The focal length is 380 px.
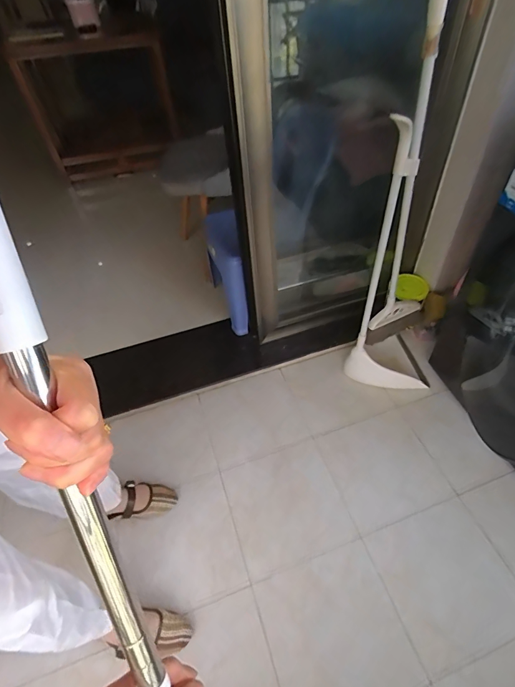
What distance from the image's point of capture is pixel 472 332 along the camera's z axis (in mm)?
1211

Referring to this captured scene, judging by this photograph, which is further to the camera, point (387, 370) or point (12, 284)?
point (387, 370)

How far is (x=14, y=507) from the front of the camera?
0.97 m

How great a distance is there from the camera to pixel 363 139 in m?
1.12

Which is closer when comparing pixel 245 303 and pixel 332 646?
pixel 332 646

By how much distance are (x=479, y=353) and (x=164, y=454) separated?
103.4 centimetres

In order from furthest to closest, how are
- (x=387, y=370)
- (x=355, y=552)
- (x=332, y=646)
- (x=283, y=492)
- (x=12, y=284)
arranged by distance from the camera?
1. (x=387, y=370)
2. (x=283, y=492)
3. (x=355, y=552)
4. (x=332, y=646)
5. (x=12, y=284)

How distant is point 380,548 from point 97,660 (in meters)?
0.69

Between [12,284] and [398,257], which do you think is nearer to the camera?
[12,284]

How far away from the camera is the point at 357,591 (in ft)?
2.87

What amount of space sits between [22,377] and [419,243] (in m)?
1.32

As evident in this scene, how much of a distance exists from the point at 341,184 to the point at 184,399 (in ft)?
2.95

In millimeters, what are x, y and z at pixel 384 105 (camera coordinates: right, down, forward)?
(366, -686, 1061)

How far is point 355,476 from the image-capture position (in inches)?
41.77

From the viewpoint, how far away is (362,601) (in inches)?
33.80

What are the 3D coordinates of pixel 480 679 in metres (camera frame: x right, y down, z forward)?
(0.465, 0.698, 0.769)

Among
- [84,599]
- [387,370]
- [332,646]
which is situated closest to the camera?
[84,599]

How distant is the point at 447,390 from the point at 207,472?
795mm

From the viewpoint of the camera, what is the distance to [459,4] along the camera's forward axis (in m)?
0.81

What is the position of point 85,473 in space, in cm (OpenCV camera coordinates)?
(-10.9, 8.3, 24.4)

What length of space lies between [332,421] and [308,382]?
16.6 cm

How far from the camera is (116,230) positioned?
2399 mm

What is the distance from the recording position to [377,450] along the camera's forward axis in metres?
1.11
